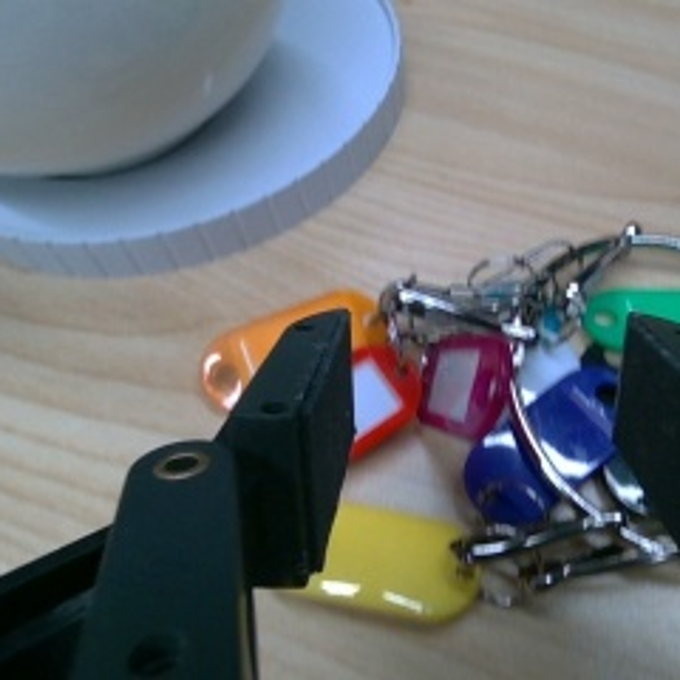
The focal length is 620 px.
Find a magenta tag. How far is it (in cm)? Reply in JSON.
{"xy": [468, 361], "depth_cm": 14.8}
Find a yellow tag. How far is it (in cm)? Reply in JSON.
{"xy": [392, 573], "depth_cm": 12.9}
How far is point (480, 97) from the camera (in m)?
0.216
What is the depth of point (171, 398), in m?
0.156
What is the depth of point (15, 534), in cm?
13.9
